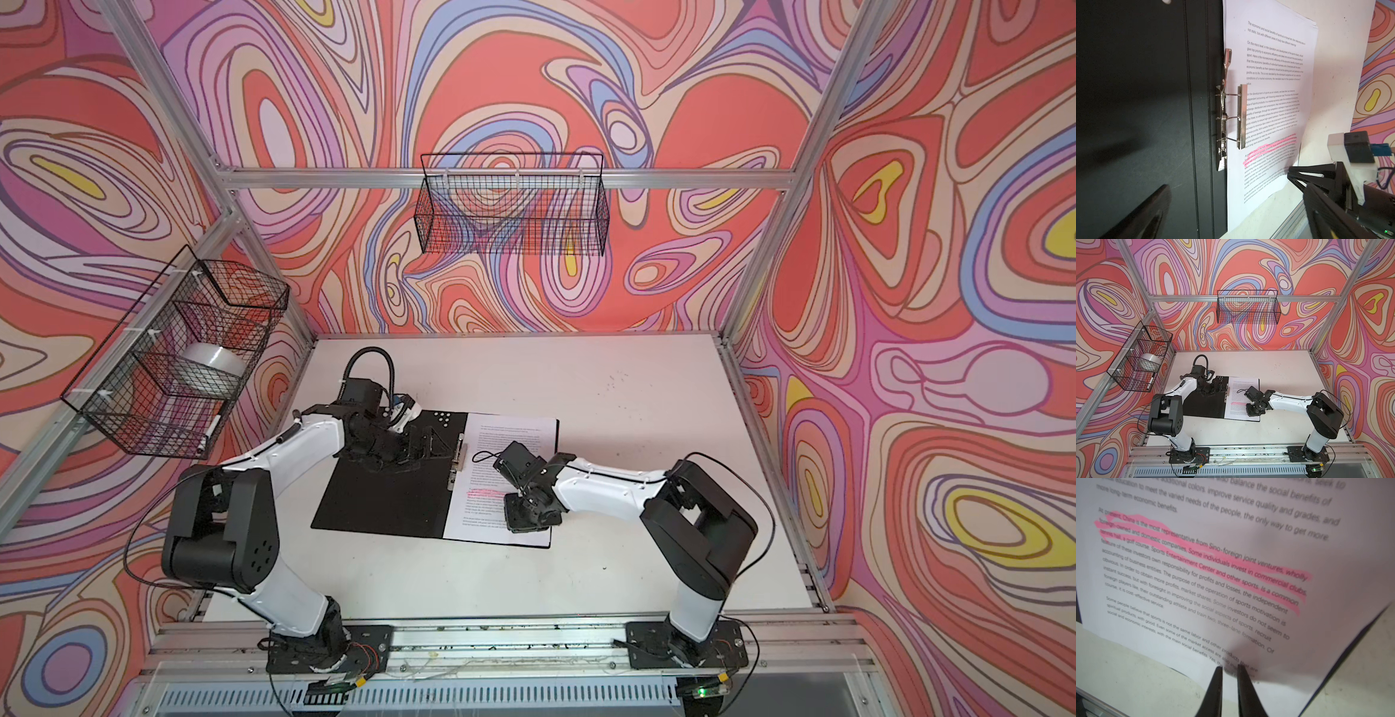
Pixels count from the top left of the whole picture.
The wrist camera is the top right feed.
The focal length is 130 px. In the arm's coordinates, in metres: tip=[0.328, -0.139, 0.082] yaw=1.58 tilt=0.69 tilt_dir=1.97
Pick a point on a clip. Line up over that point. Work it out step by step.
Clip: at (1241, 115)
Spot straight below the gripper: (1195, 155)
Gap right in the picture: about 0.045 m
Gap up in the picture: about 0.041 m
Picture right, in the arm's axes = (cos(yaw), sin(yaw)) = (cos(1.58), sin(1.58)) = (-0.009, 1.000)
Picture up, in the arm's axes = (-sin(yaw), cos(yaw)) = (-1.000, -0.009)
Move = gap right * picture right + gap up * picture up = 0.045 * (-0.009, 1.000) + 0.041 * (-1.000, -0.009) = (-0.041, 0.045) m
Goal = tip + move = (0.328, -0.139) + (-0.041, 0.045) = (0.287, -0.094) m
Distance to move = sqrt((-0.041)^2 + 0.045^2) = 0.061 m
Lined up before the move (within 0.02 m)? 0.061 >= 0.02, so no
